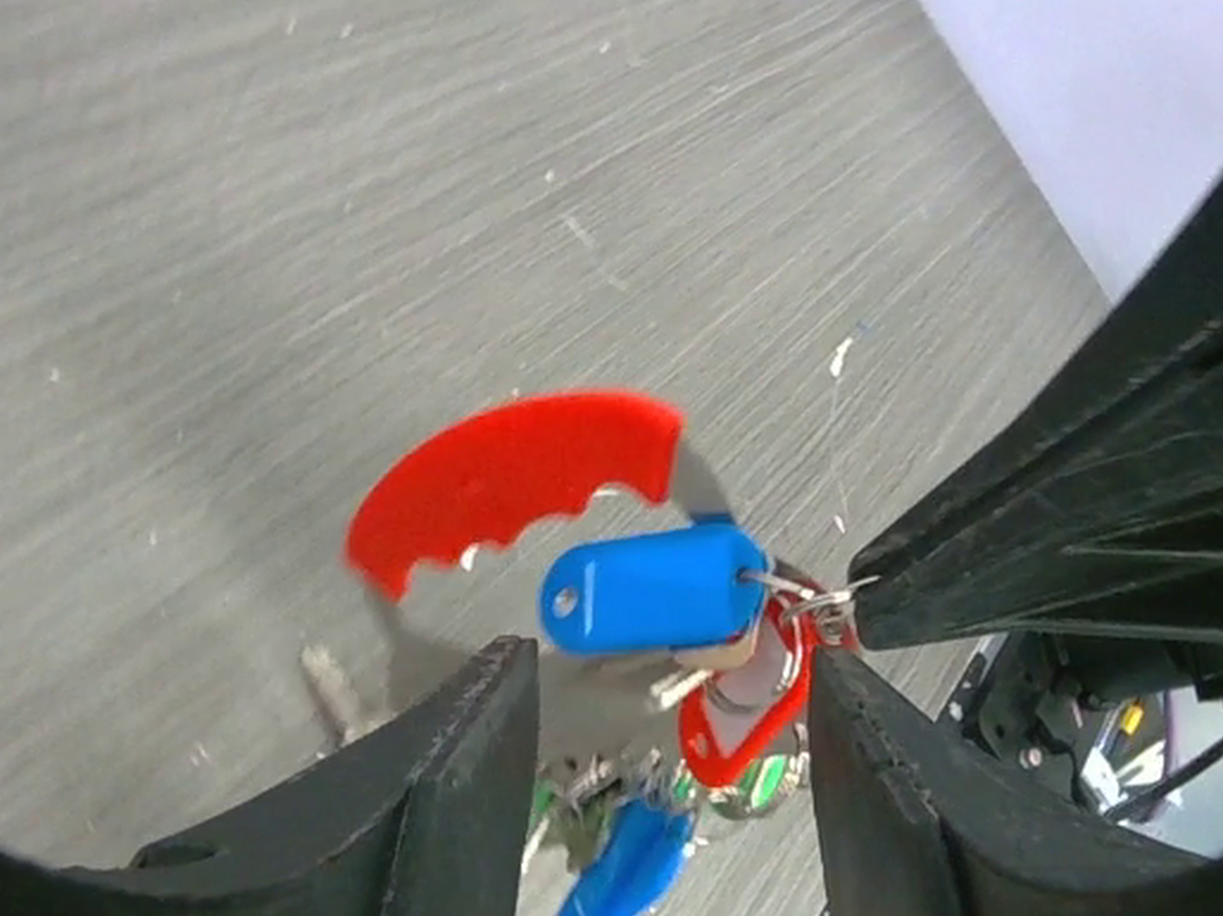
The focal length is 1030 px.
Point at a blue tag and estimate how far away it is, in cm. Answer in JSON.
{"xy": [641, 857], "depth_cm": 21.8}
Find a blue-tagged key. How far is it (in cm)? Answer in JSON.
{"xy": [648, 591], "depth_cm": 18.9}
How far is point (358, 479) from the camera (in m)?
0.333
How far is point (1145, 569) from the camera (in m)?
0.168
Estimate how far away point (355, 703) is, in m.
0.310
